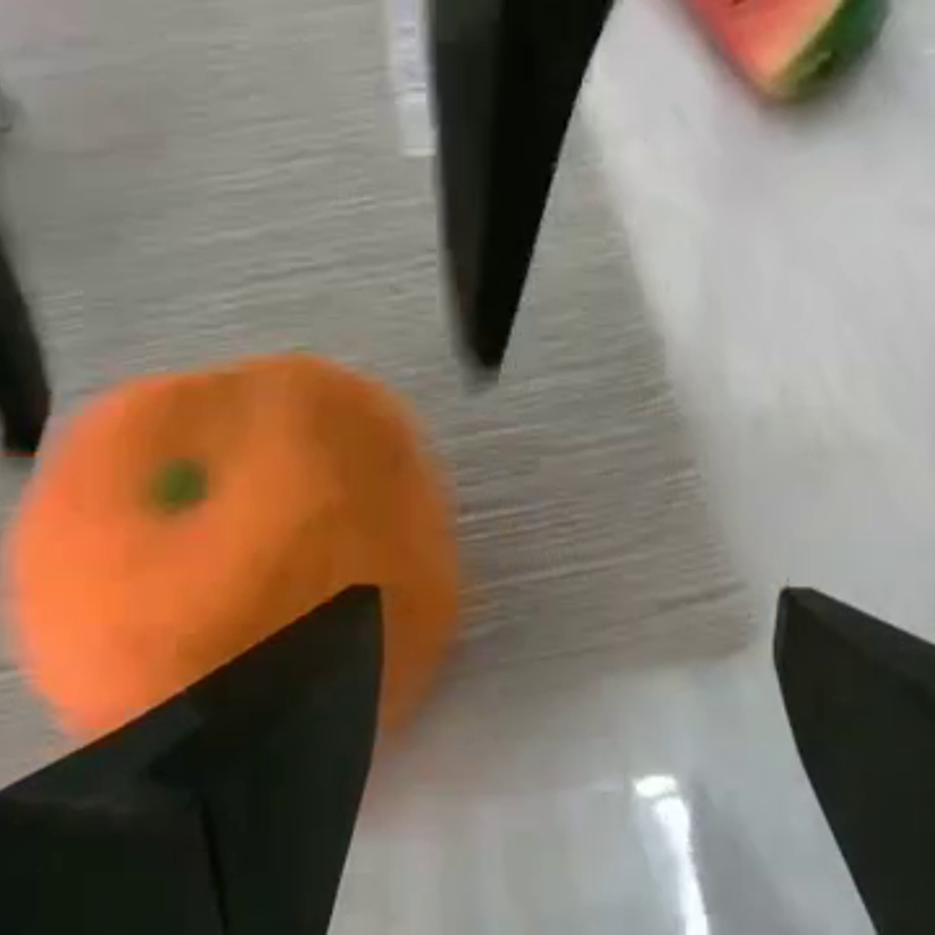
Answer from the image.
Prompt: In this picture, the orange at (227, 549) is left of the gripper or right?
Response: For alignment with the orange at (227, 549), the direction of travel is left.

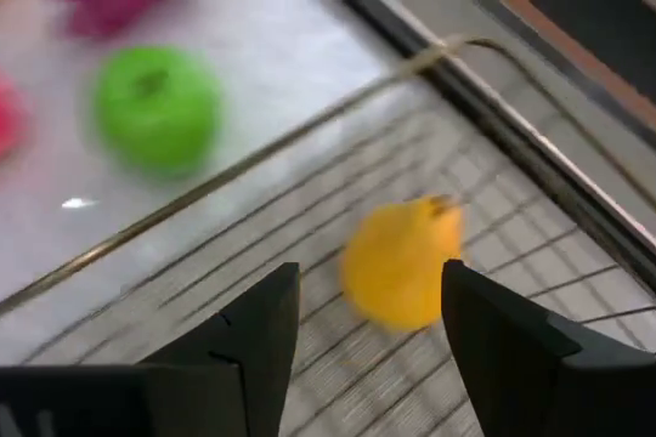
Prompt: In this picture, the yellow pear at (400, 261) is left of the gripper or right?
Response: For alignment with the yellow pear at (400, 261), the direction of travel is right.

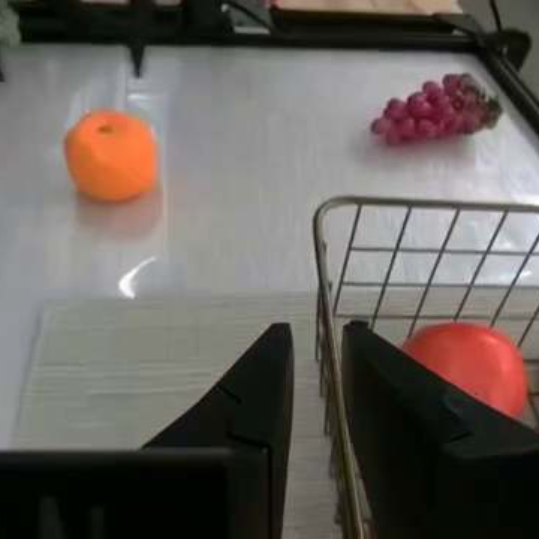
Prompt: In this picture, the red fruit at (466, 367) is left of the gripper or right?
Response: For alignment with the red fruit at (466, 367), the direction of travel is right.

